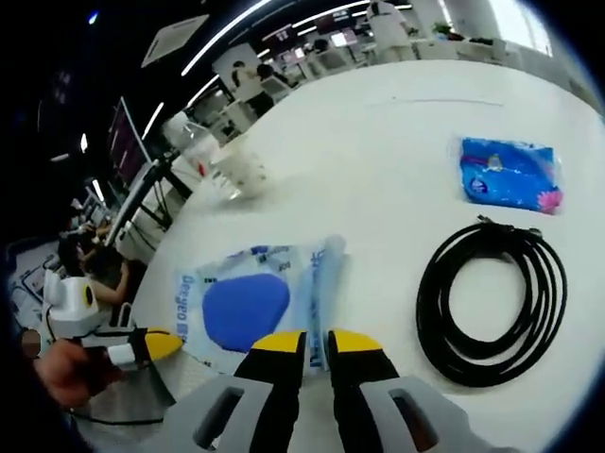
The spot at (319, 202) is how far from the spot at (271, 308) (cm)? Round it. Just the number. 12
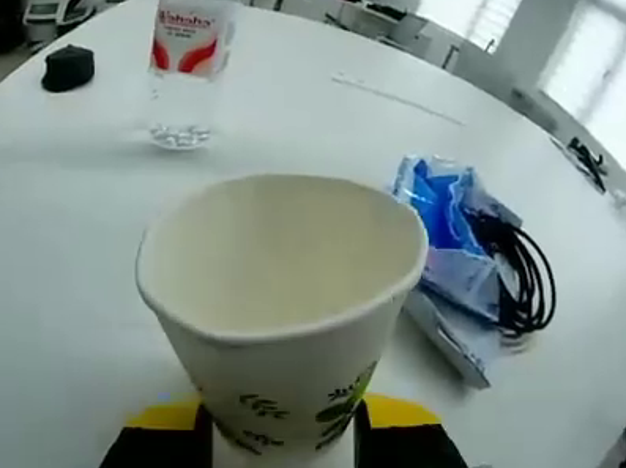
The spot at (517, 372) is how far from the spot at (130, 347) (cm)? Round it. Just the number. 25
